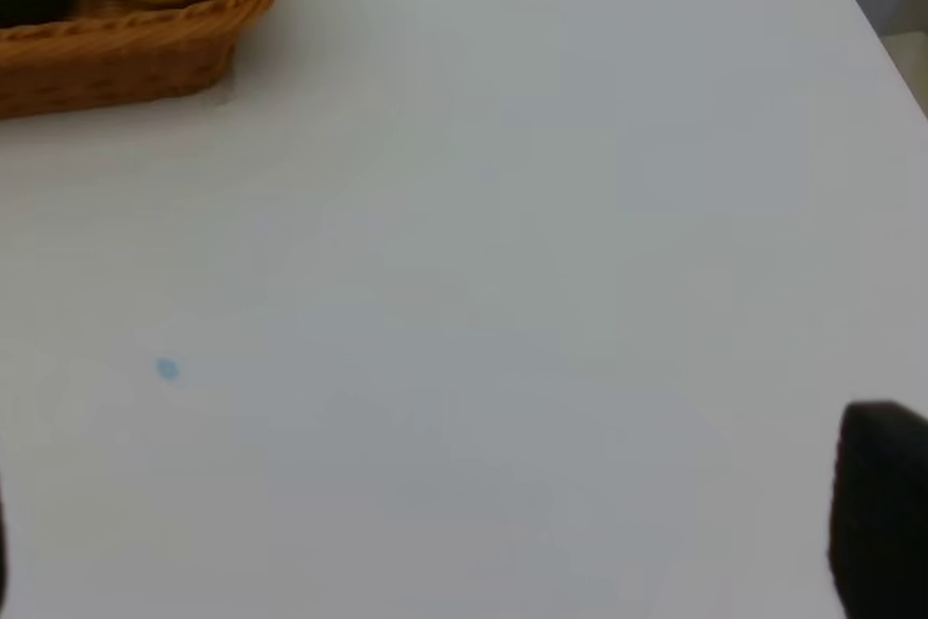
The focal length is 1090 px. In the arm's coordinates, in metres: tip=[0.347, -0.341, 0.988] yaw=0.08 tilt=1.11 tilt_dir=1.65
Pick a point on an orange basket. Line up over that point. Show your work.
Orange basket: pixel (20, 66)
Spot straight below the gripper: below the image
Gap right in the image ≈ -0.162 m
Gap up in the image ≈ 0.306 m
Image right, in the arm's axes = (cos(yaw), sin(yaw)) = (cos(0.08), sin(0.08)) = (0.997, 0.080)
Image up, in the arm's axes = (-sin(yaw), cos(yaw)) = (-0.080, 0.997)
Move = gap right · image right + gap up · image up = -0.162 · (0.997, 0.080) + 0.306 · (-0.080, 0.997) = (-0.186, 0.292) m
Goal = tip + move = (0.347, -0.341) + (-0.186, 0.292) = (0.161, -0.049) m
Distance to move = √((-0.186)² + 0.292²) = 0.346 m
Lined up already (within 0.02 m)? 0.346 ≥ 0.02, so no
